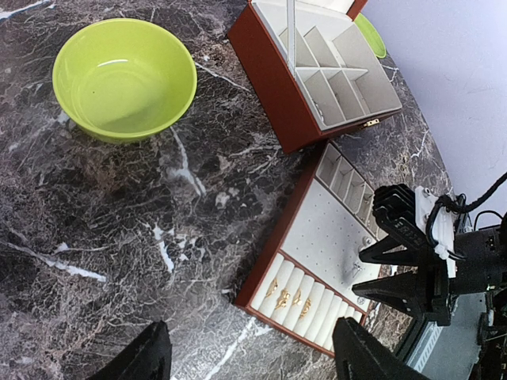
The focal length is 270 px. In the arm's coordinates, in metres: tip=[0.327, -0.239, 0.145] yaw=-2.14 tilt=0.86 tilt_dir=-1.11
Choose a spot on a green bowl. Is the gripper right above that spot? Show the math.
Green bowl: pixel (125, 74)
Where the gripper would land: (168, 299)
Offset right in the image ≈ -0.060 m
Offset up in the image ≈ 0.188 m
Image right, in the arm's axes = (cos(yaw), sin(yaw)) = (cos(-2.14), sin(-2.14)) = (-0.539, -0.842)
Image up, in the arm's axes = (-sin(yaw), cos(yaw)) = (0.842, -0.539)
Move = offset right × image right + offset up × image up = -0.060 × (-0.539, -0.842) + 0.188 × (0.842, -0.539) = (0.191, -0.051) m
Goal = tip + move = (0.327, -0.239) + (0.191, -0.051) = (0.518, -0.290) m
Length of the move = √(0.191² + (-0.051)²) = 0.198 m
Lined up (within 0.02 m)? 0.198 ≥ 0.02, so no
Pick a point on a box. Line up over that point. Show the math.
Box: pixel (322, 86)
Where the gripper would land: (168, 299)
Offset right in the image ≈ 0.165 m
Offset up in the image ≈ 0.242 m
Image right, in the arm's axes = (cos(yaw), sin(yaw)) = (cos(-2.14), sin(-2.14)) = (-0.539, -0.842)
Image up, in the arm's axes = (-sin(yaw), cos(yaw)) = (0.842, -0.539)
Move = offset right × image right + offset up × image up = 0.165 × (-0.539, -0.842) + 0.242 × (0.842, -0.539) = (0.115, -0.269) m
Goal = tip + move = (0.327, -0.239) + (0.115, -0.269) = (0.442, -0.508) m
Length of the move = √(0.115² + (-0.269)²) = 0.293 m
Lined up already (within 0.02 m)? 0.293 ≥ 0.02, so no
